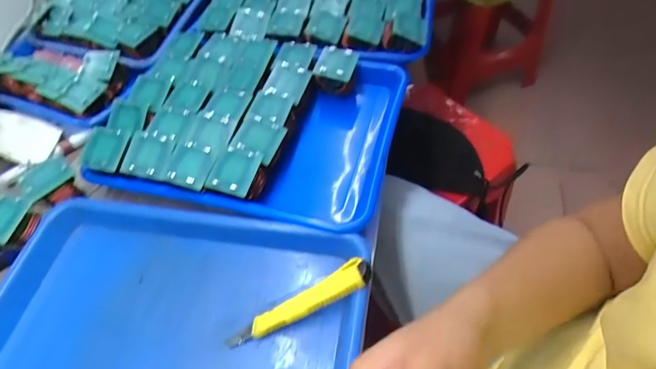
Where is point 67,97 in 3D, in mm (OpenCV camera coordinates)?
(-329, -110, 503)

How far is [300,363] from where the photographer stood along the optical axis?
0.329m

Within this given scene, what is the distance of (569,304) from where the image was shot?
317 millimetres

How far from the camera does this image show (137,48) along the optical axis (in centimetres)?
56.3

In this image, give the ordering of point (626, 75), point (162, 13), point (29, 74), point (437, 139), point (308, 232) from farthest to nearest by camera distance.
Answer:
1. point (626, 75)
2. point (437, 139)
3. point (162, 13)
4. point (29, 74)
5. point (308, 232)

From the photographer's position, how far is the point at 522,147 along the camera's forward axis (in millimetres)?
1304

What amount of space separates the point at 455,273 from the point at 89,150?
440mm

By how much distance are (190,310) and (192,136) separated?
0.589 ft

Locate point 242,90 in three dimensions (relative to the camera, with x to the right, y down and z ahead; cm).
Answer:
(-10.1, -11.0, 46.8)

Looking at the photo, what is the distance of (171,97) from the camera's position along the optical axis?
476mm

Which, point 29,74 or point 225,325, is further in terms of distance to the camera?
point 29,74

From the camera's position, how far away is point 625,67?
1187 mm

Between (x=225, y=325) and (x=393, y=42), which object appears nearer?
(x=225, y=325)

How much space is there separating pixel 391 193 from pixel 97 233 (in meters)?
0.315

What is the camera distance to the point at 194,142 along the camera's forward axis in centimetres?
42.1

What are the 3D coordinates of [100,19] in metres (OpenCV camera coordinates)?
(-0.342, -0.249, 0.600)

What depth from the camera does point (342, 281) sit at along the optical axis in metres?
0.331

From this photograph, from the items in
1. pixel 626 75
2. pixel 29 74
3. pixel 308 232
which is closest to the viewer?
pixel 308 232

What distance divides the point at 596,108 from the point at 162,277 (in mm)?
1340

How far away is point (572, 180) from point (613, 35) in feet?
1.478

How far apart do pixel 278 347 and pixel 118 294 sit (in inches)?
6.49

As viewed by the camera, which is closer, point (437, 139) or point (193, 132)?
point (193, 132)

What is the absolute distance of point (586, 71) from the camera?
1.208 metres
